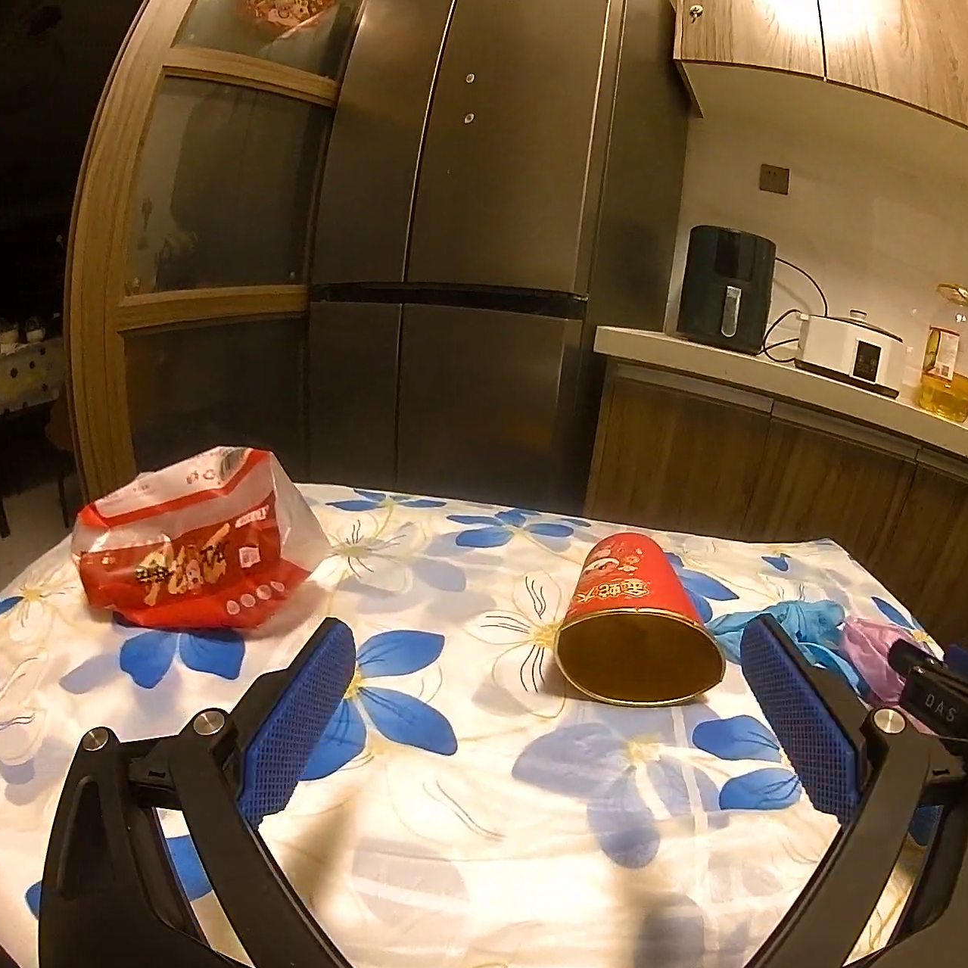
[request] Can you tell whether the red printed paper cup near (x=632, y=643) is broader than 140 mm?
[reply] No
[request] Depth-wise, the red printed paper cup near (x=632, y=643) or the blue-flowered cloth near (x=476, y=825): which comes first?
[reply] blue-flowered cloth
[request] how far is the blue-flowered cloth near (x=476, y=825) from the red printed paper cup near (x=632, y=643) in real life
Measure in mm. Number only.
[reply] 102
